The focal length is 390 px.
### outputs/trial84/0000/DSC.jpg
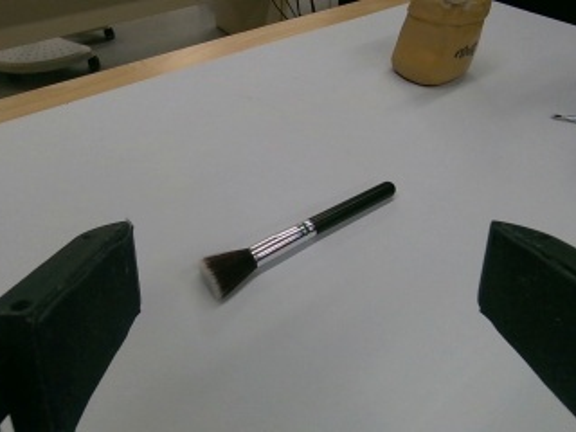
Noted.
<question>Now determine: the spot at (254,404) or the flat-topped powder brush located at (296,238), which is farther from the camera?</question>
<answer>the flat-topped powder brush located at (296,238)</answer>
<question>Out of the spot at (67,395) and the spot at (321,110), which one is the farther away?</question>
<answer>the spot at (321,110)</answer>
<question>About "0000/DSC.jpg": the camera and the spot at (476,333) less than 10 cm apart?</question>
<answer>no</answer>
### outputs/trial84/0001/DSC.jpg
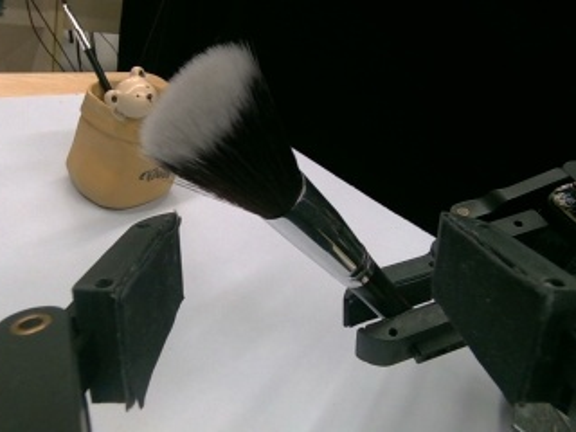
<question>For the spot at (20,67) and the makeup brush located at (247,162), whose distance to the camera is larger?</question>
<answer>the spot at (20,67)</answer>
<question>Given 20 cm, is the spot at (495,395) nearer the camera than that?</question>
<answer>no</answer>
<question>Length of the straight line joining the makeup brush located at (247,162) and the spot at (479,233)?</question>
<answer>approximately 5.8 cm</answer>
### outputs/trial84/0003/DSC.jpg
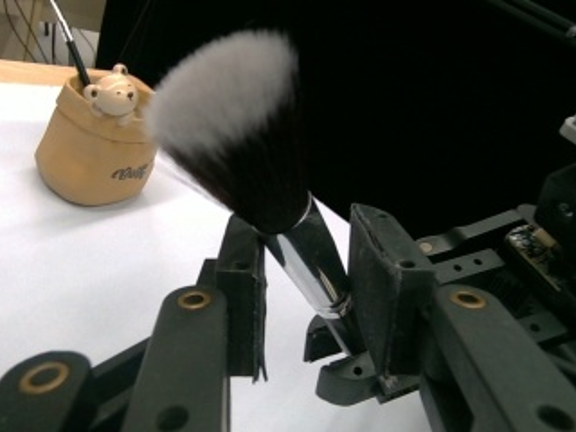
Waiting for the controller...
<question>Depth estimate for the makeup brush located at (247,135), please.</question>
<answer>approximately 6.7 cm</answer>
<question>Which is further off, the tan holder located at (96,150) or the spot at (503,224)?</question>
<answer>the tan holder located at (96,150)</answer>
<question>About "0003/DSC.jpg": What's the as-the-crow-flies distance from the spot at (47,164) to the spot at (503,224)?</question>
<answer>approximately 28.6 cm</answer>
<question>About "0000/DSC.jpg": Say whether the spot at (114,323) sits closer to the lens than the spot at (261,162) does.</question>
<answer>yes</answer>
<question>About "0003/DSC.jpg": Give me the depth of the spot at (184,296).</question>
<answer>approximately 7.2 cm</answer>
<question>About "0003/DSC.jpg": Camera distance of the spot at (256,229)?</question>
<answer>approximately 8.5 cm</answer>
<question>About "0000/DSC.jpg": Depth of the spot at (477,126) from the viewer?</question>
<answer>approximately 35.4 cm</answer>
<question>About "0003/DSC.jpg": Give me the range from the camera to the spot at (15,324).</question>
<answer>approximately 19.1 cm</answer>
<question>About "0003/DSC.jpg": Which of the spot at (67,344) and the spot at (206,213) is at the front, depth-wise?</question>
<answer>the spot at (67,344)</answer>
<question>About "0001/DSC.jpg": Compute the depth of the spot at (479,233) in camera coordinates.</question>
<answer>approximately 9.1 cm</answer>
